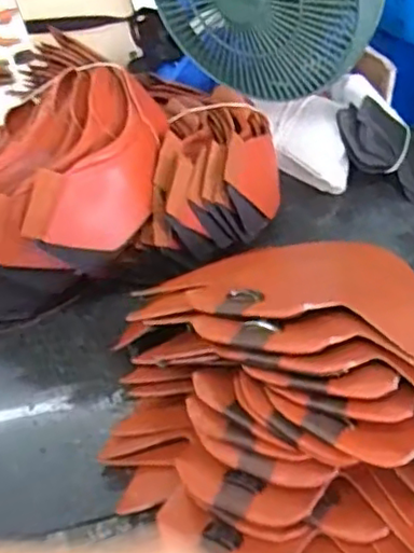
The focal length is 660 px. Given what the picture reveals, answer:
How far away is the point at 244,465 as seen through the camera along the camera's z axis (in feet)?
1.23

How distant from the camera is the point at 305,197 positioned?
0.69m

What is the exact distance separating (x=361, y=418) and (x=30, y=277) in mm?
287

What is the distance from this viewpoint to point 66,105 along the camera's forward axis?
0.56 metres

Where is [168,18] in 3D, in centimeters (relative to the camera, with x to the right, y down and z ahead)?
(-3.9, -27.1, 70.0)

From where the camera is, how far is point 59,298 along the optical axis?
1.791 ft

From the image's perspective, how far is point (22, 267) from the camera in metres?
0.50

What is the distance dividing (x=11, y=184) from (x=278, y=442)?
29.0 cm

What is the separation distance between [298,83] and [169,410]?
36.4cm

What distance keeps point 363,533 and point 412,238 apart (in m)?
0.33

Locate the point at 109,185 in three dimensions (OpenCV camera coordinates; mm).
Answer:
(-76, -72, 530)

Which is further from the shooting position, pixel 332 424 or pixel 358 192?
pixel 358 192

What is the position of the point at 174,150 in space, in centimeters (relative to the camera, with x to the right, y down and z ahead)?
(-2.6, -10.4, 54.9)

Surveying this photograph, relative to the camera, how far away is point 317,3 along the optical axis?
592 mm

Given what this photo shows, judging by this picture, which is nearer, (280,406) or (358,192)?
(280,406)

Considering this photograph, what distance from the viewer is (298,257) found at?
51.5cm

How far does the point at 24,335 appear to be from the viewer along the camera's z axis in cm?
53.5

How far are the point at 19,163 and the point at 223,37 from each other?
0.835ft

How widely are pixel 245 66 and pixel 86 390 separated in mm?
360

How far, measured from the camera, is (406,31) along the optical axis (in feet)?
5.92
